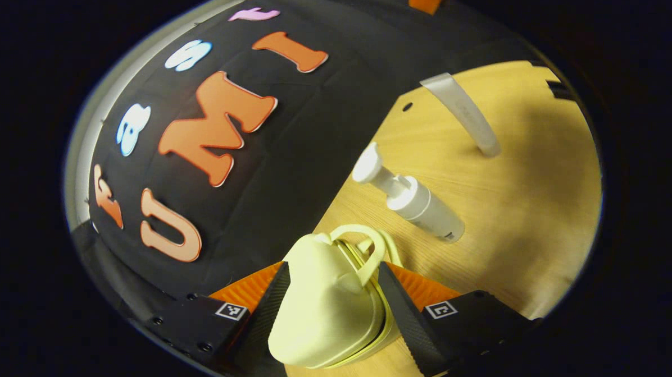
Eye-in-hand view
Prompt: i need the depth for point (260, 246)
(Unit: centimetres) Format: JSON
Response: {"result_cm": 64.6}

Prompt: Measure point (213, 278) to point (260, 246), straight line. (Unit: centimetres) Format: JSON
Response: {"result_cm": 32.1}

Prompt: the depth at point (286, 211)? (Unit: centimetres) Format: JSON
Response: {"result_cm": 64.4}

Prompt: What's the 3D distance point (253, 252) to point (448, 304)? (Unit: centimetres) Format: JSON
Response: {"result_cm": 73.9}

